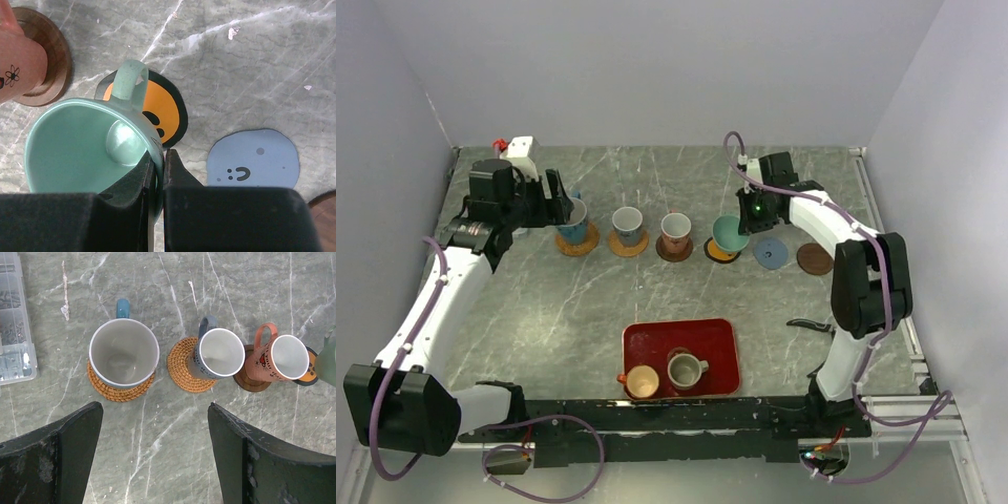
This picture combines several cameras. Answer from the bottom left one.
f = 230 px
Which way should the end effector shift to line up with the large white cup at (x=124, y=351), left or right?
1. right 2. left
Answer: 2
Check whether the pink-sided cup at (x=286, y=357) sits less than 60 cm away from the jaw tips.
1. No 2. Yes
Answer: 2
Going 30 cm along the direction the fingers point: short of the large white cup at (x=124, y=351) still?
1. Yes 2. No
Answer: 2
